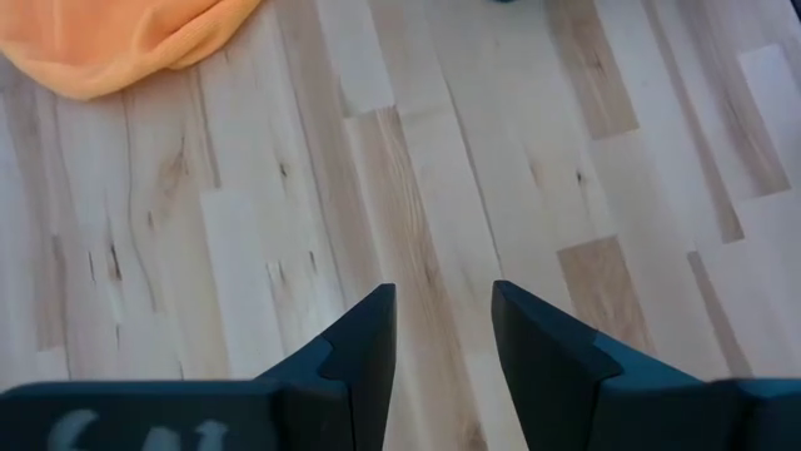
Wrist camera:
I'd like the distance from the camera to the orange towel at pixel 88,44. (Unit: centimeters) A rough figure will do. Reply in plain English.
Answer:
Depth: 33 centimetres.
How much should the hand move up or down, in its own frame, to line up with the orange towel at pixel 88,44, in centimeters? A rough figure will do. Reply in plain English.
Answer:
Estimate: 9 centimetres up.
Sideways distance, fingertips to the orange towel at pixel 88,44, in centimeters? A rough figure will do. Reply in plain English.
Answer:
Approximately 27 centimetres left.
